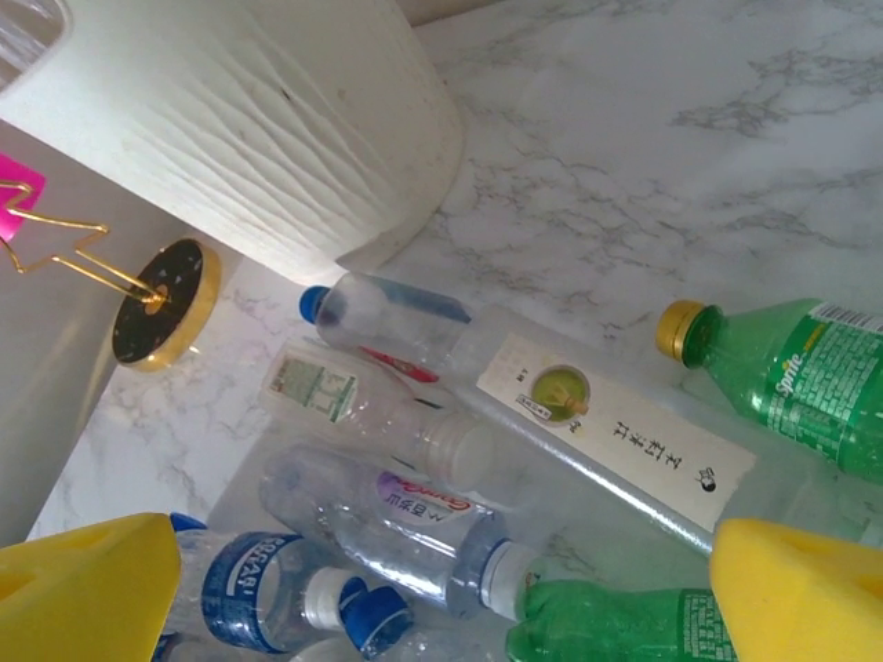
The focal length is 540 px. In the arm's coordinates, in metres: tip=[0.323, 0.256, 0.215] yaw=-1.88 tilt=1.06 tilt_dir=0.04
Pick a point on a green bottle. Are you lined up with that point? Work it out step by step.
Green bottle: pixel (636, 628)
Where the gripper would land if lowered vertically: (650, 605)
Gap right in the image ≈ -0.006 m
Gap up in the image ≈ -0.007 m
Image right, in the arm's axes = (cos(yaw), sin(yaw)) = (cos(-1.88), sin(-1.88)) = (-0.304, -0.953)
Image up, in the arm's axes = (-sin(yaw), cos(yaw)) = (0.953, -0.304)
Move = gap right * image right + gap up * image up = -0.006 * (-0.304, -0.953) + (-0.007) * (0.953, -0.304) = (-0.005, 0.008) m
New position = tip + move = (0.323, 0.256) + (-0.005, 0.008) = (0.318, 0.264) m
Length of the move = sqrt((-0.005)^2 + 0.008^2) = 0.009 m
Lined up (within 0.02 m)? 0.009 < 0.02, so yes
